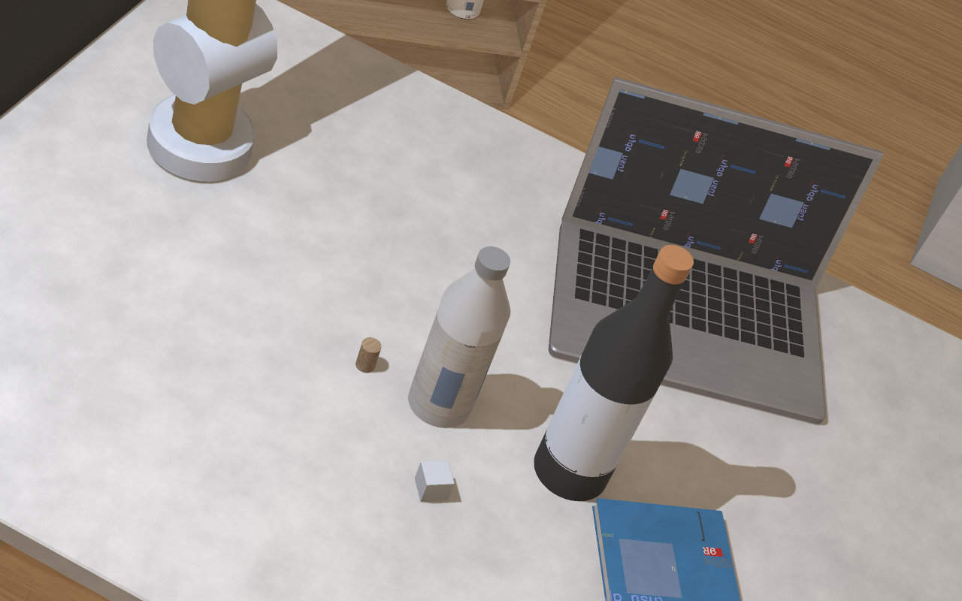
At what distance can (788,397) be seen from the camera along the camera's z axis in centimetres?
162.1

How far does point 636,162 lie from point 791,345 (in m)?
0.26

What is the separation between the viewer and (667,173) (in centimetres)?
167.8

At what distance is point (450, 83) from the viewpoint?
322.6 centimetres

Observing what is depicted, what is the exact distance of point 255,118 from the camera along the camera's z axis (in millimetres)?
1723

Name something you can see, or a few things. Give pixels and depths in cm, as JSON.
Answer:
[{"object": "laptop", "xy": [734, 228], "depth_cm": 171.5}]

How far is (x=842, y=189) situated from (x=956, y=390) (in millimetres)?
265

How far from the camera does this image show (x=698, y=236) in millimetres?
1723

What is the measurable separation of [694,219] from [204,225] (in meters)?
0.54

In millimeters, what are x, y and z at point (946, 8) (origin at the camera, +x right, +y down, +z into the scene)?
(1225, -769, 4011)

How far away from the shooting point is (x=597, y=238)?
1715 mm

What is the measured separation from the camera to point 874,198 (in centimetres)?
335.9

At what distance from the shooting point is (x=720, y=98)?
346.8cm

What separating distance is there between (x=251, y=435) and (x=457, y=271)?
0.33 metres

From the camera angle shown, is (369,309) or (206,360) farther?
(369,309)

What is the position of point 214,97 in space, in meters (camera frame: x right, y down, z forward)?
(-0.275, -0.210, 1.575)

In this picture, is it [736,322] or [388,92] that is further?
[388,92]

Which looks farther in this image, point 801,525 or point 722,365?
point 722,365
